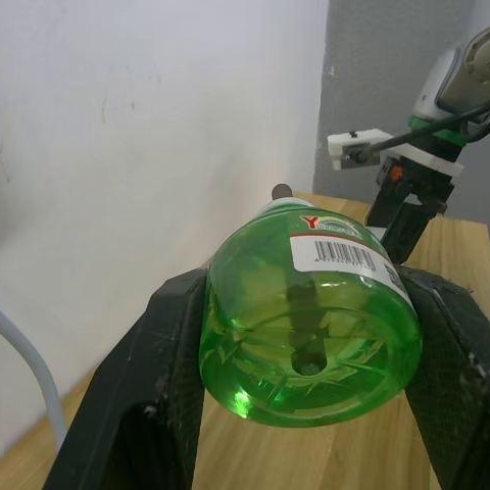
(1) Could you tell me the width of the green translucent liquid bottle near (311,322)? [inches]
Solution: 1.6 inches
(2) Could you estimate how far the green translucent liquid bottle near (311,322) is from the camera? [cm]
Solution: 7.1 centimetres
